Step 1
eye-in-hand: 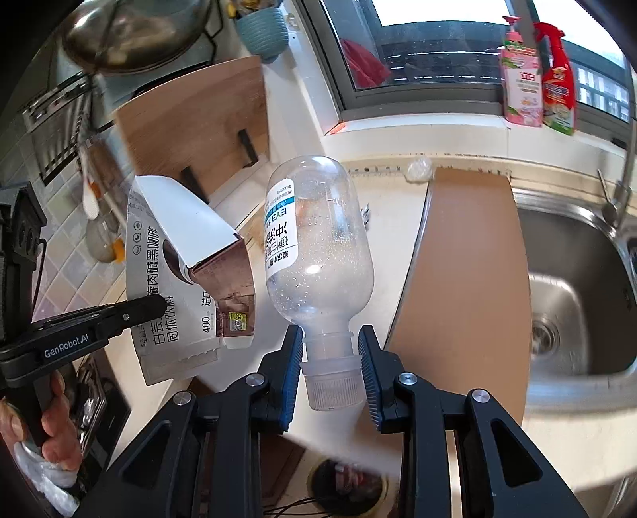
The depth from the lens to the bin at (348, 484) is 0.172 m.
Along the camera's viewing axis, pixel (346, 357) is 0.101 m out.
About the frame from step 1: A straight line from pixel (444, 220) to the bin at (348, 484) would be 0.382 m long.
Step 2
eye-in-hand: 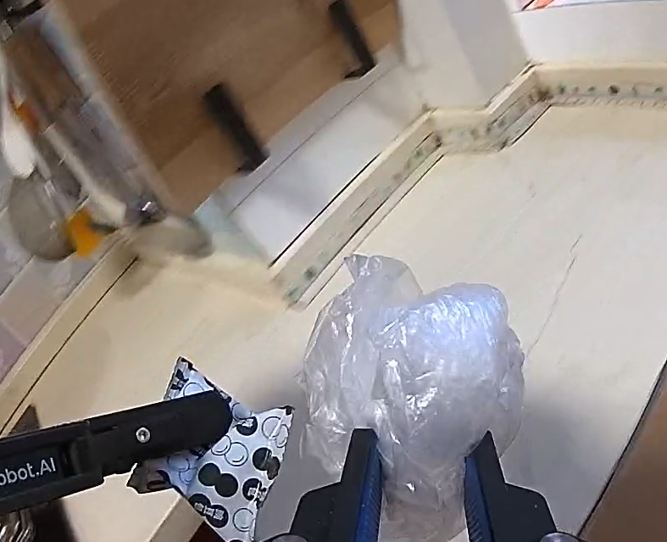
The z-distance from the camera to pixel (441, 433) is 0.109 m.
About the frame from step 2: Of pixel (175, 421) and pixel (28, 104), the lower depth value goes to pixel (175, 421).
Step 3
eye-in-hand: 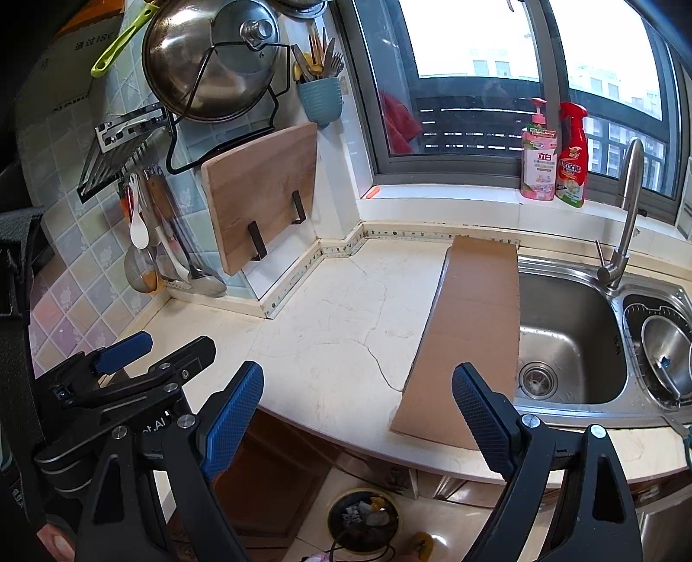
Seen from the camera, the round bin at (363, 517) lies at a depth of 0.721 m.
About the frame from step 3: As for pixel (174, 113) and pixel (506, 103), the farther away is pixel (506, 103).
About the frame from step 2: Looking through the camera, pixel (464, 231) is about 0.448 m away.
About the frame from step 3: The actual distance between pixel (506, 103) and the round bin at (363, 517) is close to 1.407 m.
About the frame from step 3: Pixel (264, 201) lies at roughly 0.466 m from the camera.
